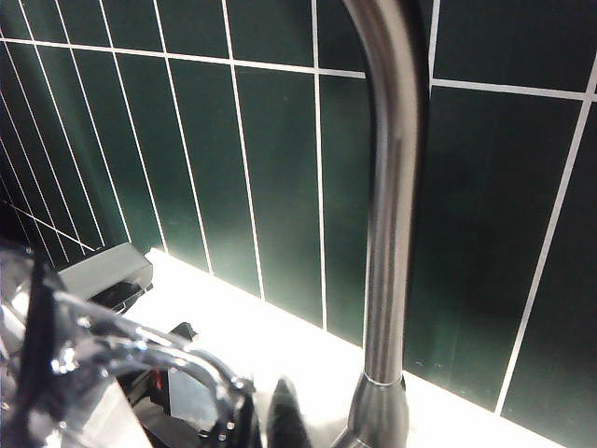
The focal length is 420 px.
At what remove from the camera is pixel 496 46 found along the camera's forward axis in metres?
0.21

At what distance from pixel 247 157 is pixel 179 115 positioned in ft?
0.27

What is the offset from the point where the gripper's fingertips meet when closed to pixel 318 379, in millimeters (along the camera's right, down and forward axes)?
(23, 115, 317)

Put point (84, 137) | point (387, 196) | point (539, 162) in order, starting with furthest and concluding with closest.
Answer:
1. point (84, 137)
2. point (539, 162)
3. point (387, 196)

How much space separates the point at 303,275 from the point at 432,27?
0.753ft

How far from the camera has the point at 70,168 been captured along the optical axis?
1.882 feet

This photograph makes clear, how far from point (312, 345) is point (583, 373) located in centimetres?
21.8

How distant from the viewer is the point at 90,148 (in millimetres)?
514

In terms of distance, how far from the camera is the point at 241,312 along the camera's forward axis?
0.46m

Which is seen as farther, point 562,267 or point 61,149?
point 61,149

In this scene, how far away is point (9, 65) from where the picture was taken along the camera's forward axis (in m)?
0.55

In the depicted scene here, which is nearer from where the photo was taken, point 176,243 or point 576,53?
point 576,53

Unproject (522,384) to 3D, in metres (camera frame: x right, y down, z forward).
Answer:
(0.152, 0.112, 0.297)

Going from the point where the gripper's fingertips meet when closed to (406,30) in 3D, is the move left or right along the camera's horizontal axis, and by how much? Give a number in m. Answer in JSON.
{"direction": "right", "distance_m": 0.042}

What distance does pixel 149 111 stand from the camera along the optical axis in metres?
0.41

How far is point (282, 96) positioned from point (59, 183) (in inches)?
18.17

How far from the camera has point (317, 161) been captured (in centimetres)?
31.5

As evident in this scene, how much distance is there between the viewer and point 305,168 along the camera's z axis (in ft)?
1.07

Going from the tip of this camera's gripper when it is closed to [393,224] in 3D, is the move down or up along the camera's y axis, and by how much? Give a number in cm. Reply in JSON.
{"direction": "up", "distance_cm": 3.6}

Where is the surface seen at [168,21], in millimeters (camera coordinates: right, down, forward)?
(-108, -161, 341)

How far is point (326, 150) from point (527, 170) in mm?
130

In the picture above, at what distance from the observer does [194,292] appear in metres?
0.50

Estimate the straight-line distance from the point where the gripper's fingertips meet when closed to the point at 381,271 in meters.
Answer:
0.12

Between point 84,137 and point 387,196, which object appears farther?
point 84,137

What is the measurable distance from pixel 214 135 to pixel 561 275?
28.0 cm

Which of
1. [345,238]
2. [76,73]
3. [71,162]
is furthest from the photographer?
[71,162]

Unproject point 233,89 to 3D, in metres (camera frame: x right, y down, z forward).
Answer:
(-0.055, -0.104, 0.332)
